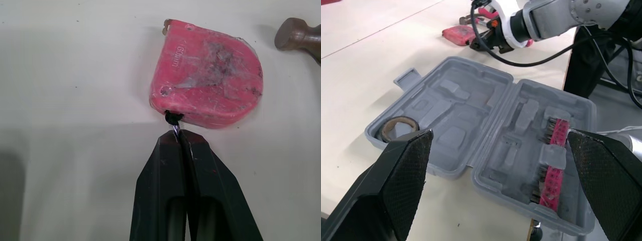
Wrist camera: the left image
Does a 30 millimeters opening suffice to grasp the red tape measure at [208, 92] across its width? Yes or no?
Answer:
no
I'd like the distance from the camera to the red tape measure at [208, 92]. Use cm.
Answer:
9.2 centimeters
